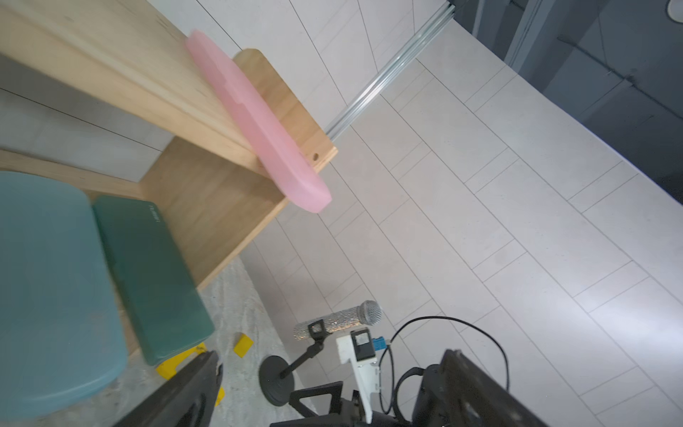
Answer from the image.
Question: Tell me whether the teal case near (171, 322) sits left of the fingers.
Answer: yes

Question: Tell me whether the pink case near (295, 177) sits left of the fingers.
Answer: yes

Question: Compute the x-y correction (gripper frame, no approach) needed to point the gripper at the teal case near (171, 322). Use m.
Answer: left 0.172 meters; down 0.116 meters

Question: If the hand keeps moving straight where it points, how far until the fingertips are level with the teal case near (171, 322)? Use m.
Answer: 0.123 meters

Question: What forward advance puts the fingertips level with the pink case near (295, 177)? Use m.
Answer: 0.115 meters

